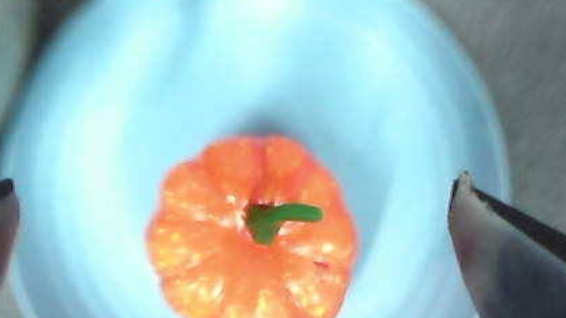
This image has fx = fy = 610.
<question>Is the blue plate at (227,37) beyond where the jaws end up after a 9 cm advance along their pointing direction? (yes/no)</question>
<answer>Yes.</answer>
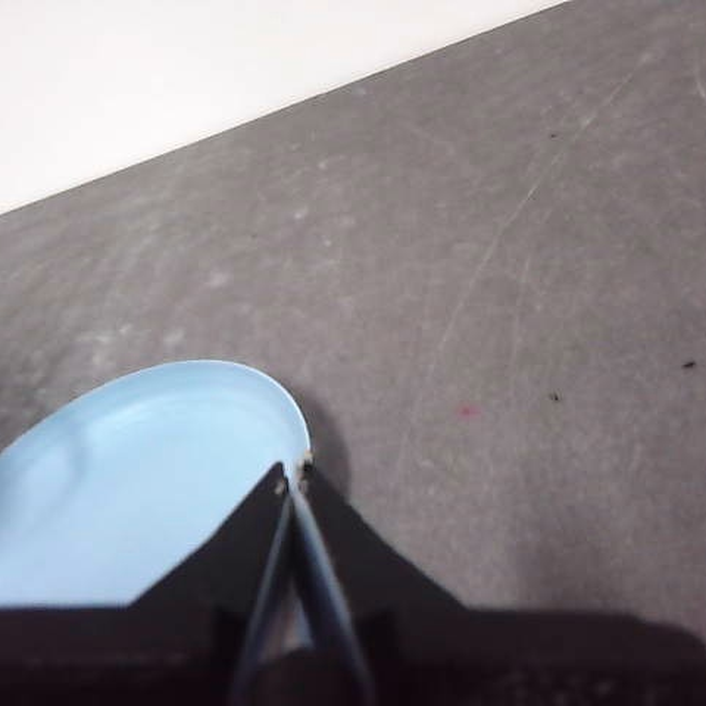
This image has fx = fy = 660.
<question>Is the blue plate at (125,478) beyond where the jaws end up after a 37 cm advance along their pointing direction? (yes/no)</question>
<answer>No.</answer>
